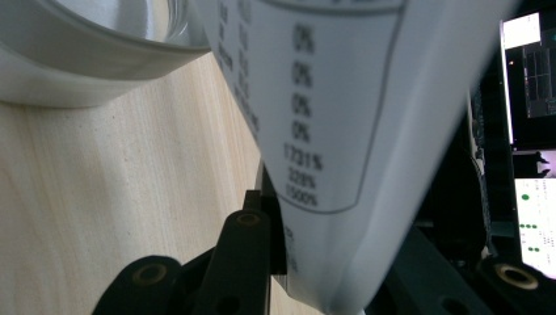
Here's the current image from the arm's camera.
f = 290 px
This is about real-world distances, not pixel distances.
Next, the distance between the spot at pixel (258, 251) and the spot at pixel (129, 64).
Around 8.0 cm.
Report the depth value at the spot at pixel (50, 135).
Around 15.1 cm.
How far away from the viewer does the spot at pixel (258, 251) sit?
Around 6.6 cm.
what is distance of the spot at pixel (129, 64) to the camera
Around 10.0 cm.
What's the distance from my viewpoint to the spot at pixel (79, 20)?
Around 7.5 cm.
